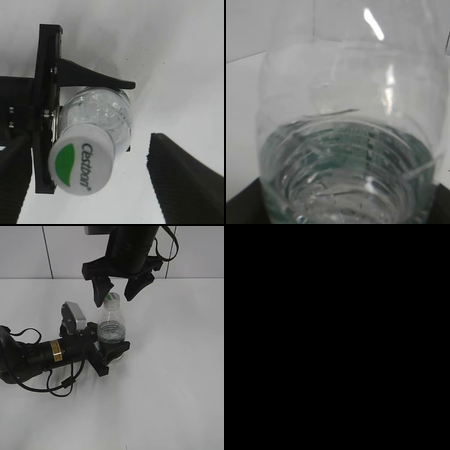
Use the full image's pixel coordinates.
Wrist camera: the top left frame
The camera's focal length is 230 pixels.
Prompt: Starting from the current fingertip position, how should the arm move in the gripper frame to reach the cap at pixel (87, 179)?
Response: 0.1 in left / 0.1 in down / 0.7 in back

